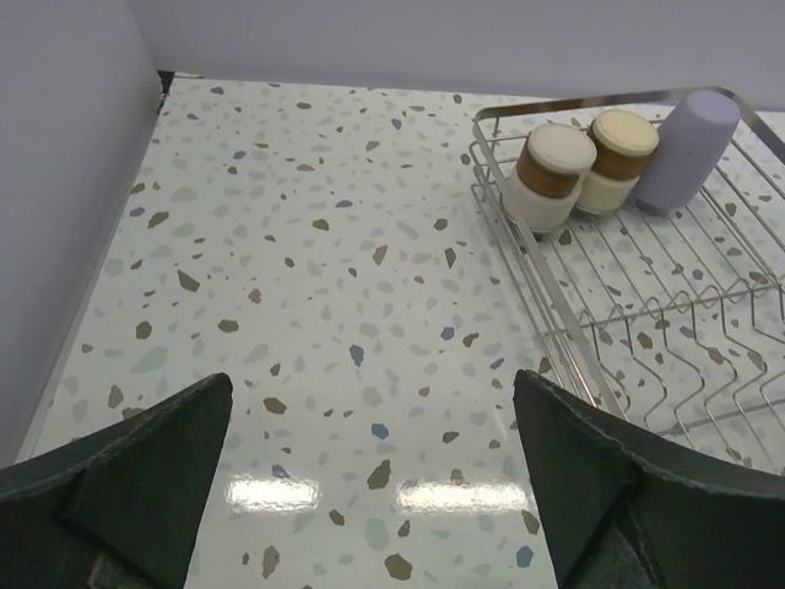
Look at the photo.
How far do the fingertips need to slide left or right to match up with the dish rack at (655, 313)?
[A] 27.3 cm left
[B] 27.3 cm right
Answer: [B]
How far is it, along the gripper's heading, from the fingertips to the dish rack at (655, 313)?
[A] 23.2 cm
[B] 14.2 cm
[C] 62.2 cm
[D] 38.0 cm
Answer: [A]
